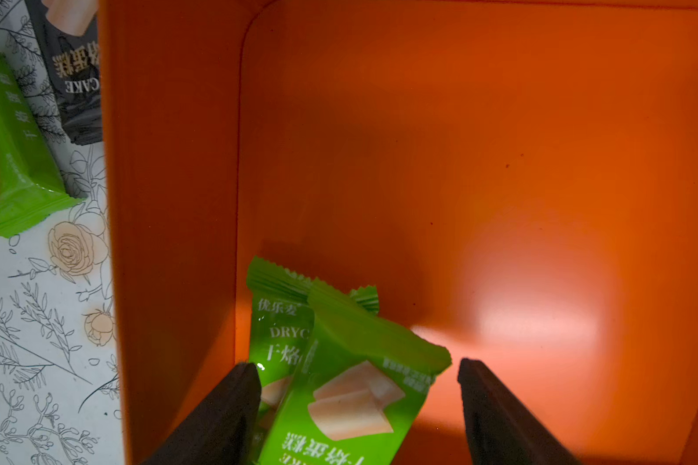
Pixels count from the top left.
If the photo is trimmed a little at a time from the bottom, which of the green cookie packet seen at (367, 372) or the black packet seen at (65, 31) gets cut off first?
the green cookie packet
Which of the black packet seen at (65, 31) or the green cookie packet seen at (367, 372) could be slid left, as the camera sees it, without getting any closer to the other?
the black packet
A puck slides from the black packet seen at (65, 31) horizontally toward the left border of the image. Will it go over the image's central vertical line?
no
